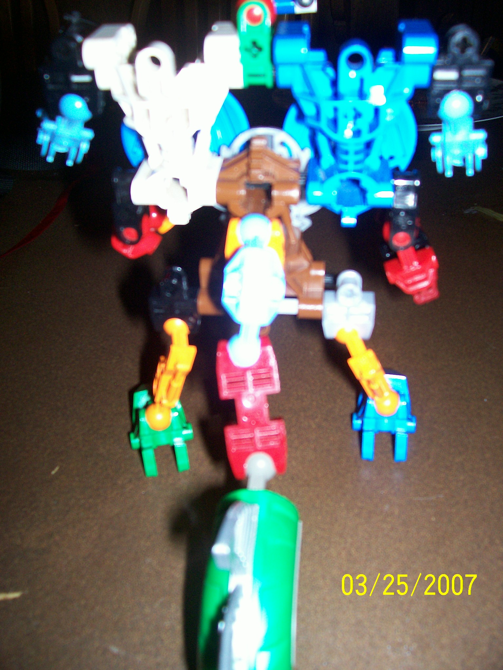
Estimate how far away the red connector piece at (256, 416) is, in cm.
22.3
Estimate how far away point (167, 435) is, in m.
0.249
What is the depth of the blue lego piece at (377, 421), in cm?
26.4
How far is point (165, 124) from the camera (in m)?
0.170
